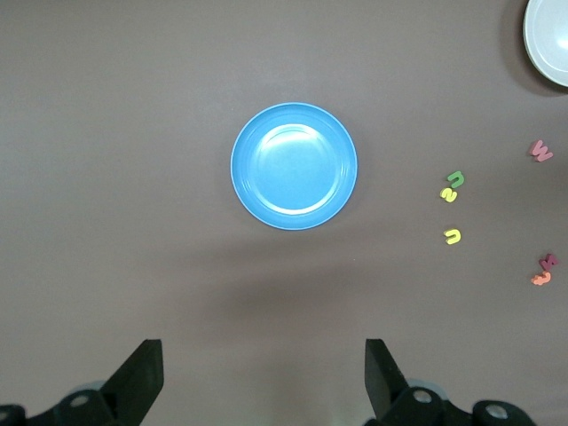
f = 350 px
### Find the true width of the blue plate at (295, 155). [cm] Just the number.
19.7

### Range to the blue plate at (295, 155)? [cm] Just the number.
55.2

